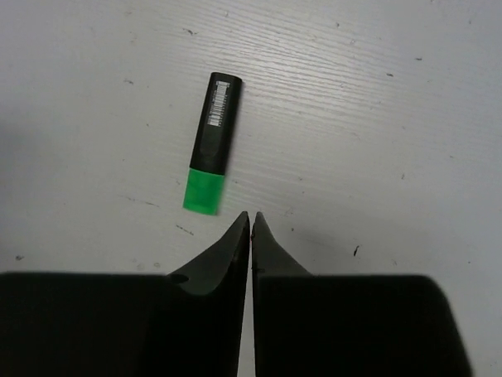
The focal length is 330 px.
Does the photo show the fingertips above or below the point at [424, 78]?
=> below
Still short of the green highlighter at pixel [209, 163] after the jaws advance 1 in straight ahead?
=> yes
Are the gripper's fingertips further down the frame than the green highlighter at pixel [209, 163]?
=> yes
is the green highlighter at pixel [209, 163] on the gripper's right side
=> no
